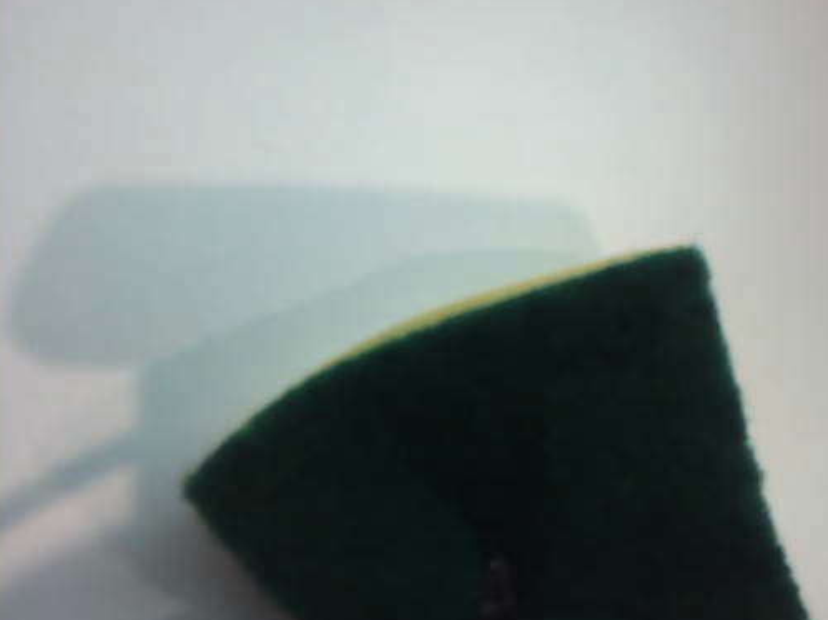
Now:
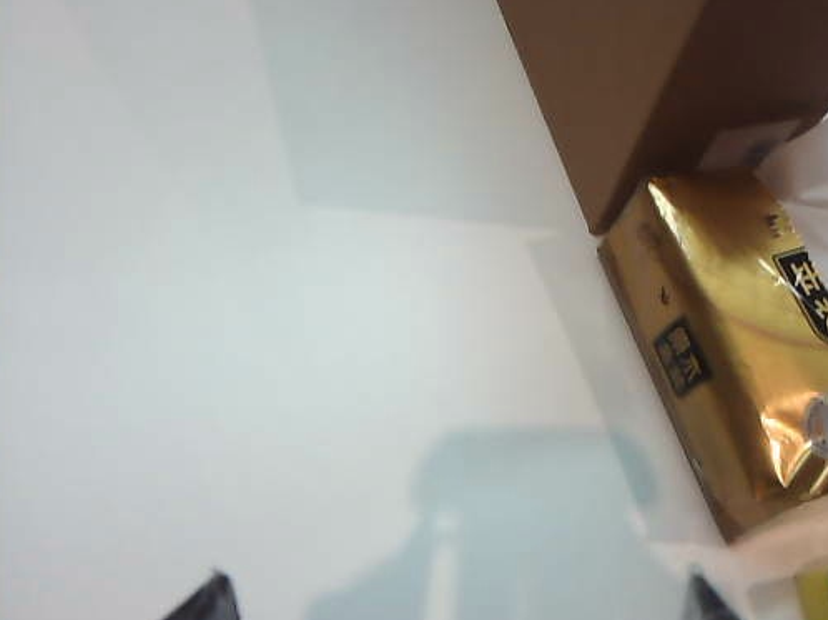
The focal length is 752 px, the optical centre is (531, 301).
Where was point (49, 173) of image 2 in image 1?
out of view
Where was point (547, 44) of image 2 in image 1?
out of view
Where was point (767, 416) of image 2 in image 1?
out of view
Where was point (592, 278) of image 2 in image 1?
out of view
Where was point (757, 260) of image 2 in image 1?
out of view
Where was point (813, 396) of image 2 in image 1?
out of view
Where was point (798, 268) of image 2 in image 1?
out of view
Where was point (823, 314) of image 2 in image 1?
out of view
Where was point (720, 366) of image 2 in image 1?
out of view
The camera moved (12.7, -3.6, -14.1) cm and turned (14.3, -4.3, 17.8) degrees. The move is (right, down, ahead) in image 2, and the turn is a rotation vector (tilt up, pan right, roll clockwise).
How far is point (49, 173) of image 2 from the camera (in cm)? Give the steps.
Match in image 1: out of view, so can't triangulate
Depth by eye: about 30.2 cm
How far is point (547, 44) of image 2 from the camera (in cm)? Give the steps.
Match in image 1: out of view, so can't triangulate
Depth by eye: about 34.9 cm
